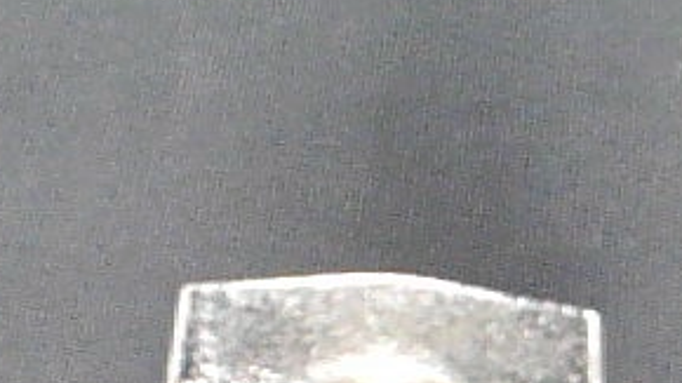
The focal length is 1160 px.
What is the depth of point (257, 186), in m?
0.447
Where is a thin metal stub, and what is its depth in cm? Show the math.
Location: (339, 344)
Edge pixels: (172, 345), (600, 345)
Size in the image = 600 - 172 = 428 px
Physical size ≈ 5.1 cm
Distance = focal length * physical size / size in the image = 1160 * 5.1 / 428 = 13.8 cm
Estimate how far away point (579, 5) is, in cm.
48.6
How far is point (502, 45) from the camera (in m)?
0.476
